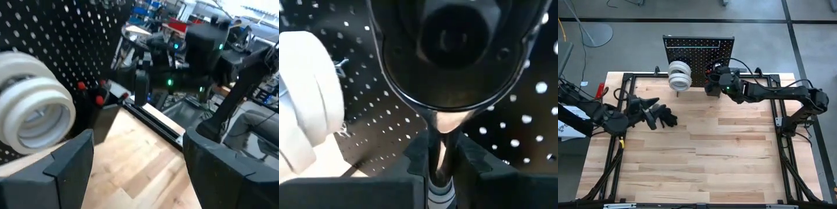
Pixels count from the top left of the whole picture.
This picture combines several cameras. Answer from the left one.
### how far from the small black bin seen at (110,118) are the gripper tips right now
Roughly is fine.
Something like 341 millimeters.

